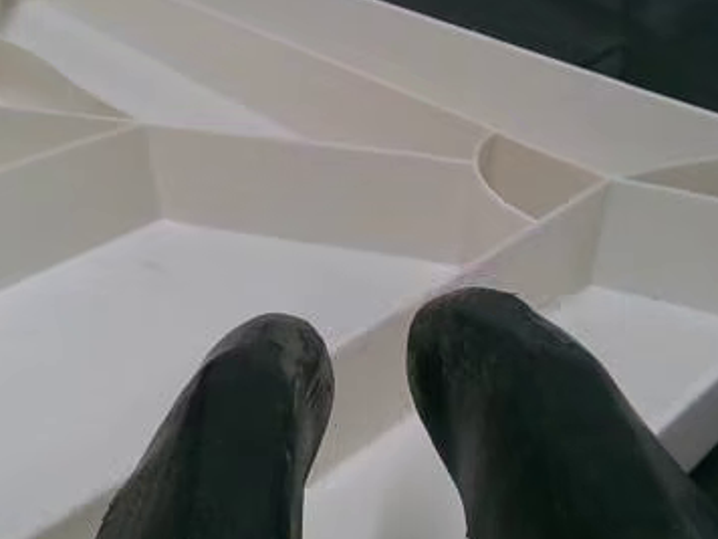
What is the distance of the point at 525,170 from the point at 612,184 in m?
0.030

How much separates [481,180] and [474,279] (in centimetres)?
3.7

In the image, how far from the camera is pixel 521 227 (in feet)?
0.657

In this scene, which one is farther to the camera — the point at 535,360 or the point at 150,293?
the point at 150,293

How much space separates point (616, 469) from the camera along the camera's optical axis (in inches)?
2.58

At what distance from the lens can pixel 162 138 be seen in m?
0.225

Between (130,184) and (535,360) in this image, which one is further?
(130,184)

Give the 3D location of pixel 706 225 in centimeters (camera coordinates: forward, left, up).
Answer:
(18.6, -7.7, 1.0)

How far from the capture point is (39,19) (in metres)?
0.400

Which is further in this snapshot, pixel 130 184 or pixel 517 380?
pixel 130 184

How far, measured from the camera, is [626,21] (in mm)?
407

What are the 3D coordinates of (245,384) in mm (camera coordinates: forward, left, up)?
(75, 11, -11)

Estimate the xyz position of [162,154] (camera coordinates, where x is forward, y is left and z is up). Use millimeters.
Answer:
(226, 56, 32)

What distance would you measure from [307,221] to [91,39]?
0.209 metres

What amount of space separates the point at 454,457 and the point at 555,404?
18 millimetres

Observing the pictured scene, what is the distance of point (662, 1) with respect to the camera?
0.411 meters

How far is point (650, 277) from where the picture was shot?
0.197m

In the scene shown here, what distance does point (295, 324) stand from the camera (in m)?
0.091

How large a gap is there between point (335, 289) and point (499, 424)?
0.131 meters

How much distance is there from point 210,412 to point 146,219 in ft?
0.548

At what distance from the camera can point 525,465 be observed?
0.227 feet
